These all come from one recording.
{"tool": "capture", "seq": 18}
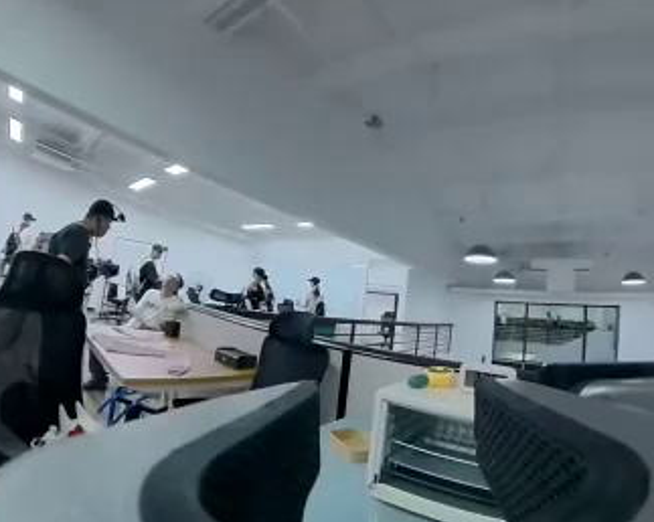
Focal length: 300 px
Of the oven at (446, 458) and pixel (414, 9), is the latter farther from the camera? Yes
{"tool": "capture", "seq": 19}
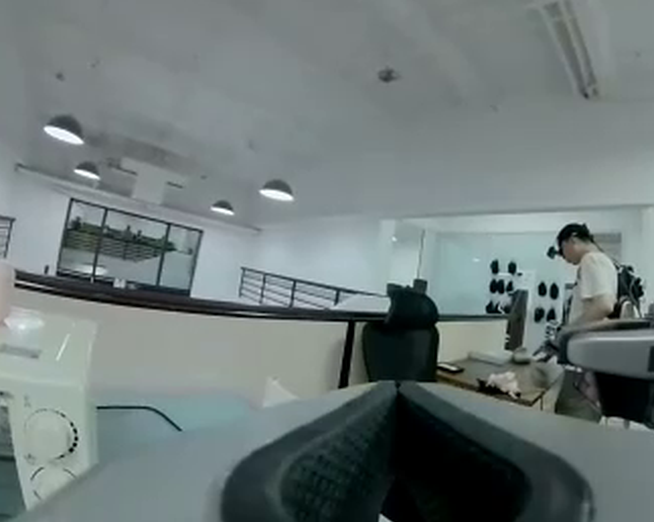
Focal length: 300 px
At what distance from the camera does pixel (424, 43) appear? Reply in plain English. Looks like 2.46 meters.
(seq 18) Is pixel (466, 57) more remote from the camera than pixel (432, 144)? No
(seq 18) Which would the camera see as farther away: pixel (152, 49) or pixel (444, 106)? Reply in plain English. Pixel (444, 106), it's more distant.
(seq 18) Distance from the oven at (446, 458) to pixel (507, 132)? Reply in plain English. I'd say 3.76 meters.
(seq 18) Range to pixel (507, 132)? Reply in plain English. I'd say 3.14 meters.
